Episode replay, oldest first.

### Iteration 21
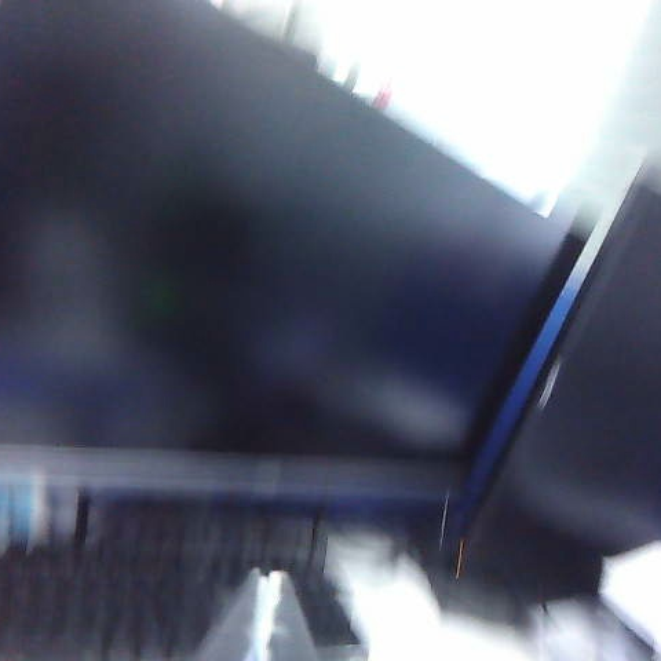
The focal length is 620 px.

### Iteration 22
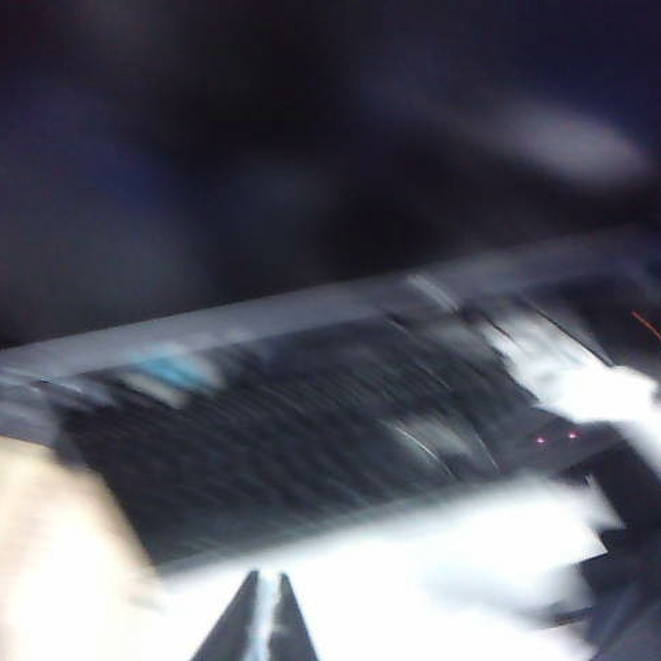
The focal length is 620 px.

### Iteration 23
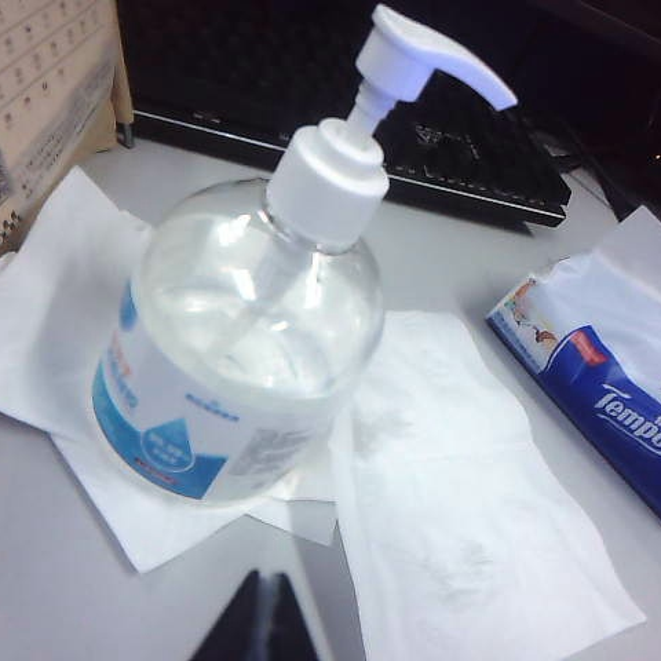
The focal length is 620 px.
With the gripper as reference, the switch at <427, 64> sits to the right.
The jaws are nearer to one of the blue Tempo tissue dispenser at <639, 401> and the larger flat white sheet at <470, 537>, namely the larger flat white sheet.
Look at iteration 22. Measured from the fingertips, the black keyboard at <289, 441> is 36cm away.
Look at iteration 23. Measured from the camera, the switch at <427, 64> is 15cm away.
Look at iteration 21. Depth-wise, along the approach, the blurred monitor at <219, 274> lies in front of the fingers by 36cm.
